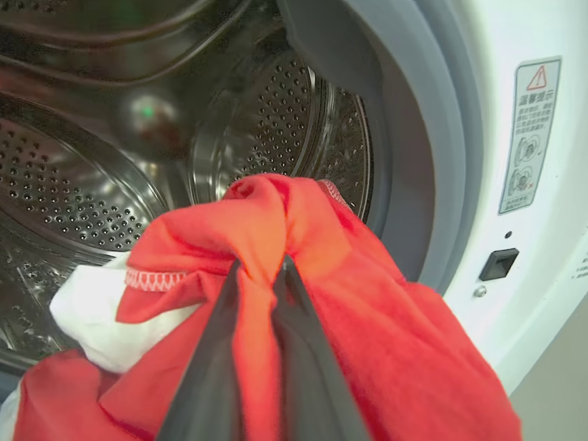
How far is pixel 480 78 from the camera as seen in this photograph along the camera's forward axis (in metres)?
0.124

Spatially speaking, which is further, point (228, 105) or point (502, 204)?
point (228, 105)

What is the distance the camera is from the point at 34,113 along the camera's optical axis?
1.062 feet

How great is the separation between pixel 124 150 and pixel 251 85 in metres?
0.172

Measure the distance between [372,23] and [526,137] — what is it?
100mm

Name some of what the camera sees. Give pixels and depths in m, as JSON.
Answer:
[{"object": "steel drum", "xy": [43, 172], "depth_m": 0.343}]

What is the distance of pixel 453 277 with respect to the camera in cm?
19.0

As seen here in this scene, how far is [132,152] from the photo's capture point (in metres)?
0.385

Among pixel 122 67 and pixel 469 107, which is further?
pixel 122 67

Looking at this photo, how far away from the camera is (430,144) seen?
0.130m

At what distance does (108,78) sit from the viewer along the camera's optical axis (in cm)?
33.5

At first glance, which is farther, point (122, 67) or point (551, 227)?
point (122, 67)

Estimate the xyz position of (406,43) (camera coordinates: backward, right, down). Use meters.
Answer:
(-0.102, 0.035, -0.055)

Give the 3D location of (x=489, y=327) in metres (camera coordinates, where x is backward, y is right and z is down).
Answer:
(-0.233, 0.131, 0.072)

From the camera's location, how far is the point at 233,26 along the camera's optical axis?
1.135 ft

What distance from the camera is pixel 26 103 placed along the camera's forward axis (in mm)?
315

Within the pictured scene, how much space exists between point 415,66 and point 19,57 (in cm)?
36.9

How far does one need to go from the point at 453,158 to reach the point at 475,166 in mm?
16
